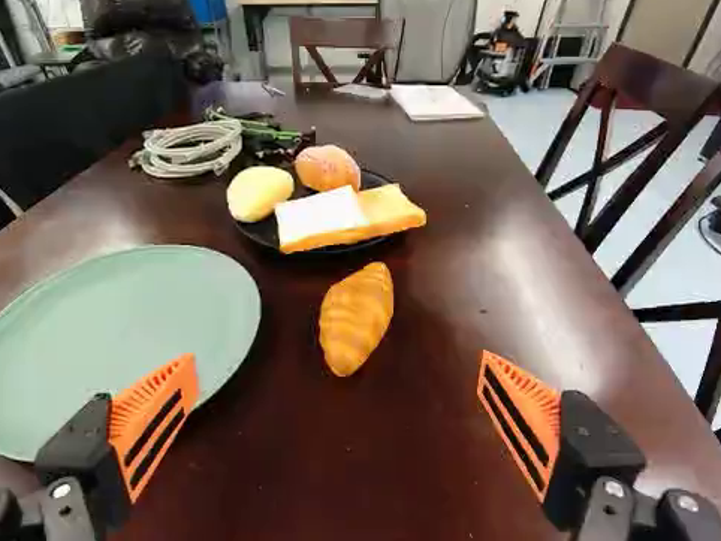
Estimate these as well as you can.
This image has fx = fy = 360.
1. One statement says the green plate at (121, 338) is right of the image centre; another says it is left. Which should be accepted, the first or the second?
the second
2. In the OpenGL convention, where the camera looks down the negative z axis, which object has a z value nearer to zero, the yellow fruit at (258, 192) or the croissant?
the croissant
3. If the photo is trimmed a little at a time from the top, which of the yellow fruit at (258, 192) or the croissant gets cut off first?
the yellow fruit
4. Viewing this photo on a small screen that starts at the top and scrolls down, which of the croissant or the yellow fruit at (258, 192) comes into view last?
the croissant
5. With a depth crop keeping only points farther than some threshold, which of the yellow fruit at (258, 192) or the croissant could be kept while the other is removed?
the yellow fruit
